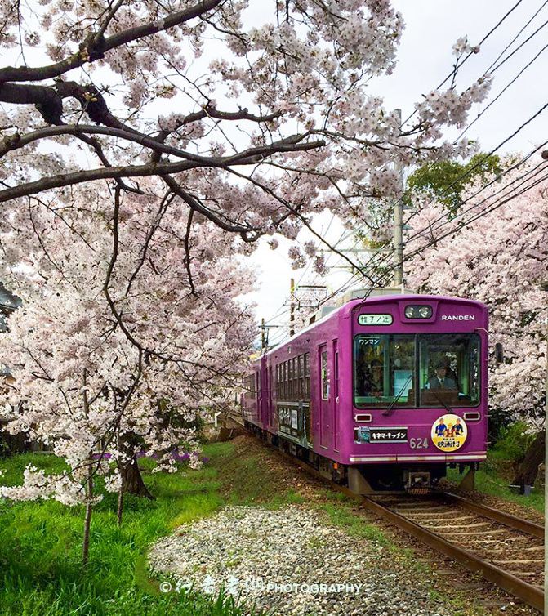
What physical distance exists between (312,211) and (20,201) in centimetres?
301

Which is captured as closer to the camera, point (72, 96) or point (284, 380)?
point (72, 96)

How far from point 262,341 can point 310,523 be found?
27413 mm

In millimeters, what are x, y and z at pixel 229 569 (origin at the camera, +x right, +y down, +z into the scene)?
(-401, 2335, 6605)

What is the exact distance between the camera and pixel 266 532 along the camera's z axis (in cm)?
811

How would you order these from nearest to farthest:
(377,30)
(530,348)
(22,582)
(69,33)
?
(377,30), (22,582), (69,33), (530,348)

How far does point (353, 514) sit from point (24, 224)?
5.14 m

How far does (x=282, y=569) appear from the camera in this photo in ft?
20.9

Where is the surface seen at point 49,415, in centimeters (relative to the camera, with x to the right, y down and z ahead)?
(-380, 182, 1253)

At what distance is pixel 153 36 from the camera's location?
7070mm

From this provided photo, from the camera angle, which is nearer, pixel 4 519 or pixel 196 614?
pixel 196 614

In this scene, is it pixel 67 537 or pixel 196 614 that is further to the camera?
pixel 67 537

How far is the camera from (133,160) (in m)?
6.98

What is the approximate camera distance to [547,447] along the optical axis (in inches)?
126

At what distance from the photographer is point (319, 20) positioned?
17.4 feet

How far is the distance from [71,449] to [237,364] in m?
14.6

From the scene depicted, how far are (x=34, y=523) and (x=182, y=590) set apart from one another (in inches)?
201

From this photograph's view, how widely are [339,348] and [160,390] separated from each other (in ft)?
11.6

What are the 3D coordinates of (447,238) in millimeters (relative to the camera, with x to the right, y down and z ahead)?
(4721, -1904, 20188)

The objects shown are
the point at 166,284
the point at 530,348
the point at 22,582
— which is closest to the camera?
the point at 22,582

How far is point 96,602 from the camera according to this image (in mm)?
5410

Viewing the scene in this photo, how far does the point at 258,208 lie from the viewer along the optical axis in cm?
758

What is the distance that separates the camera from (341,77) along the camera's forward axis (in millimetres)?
5008
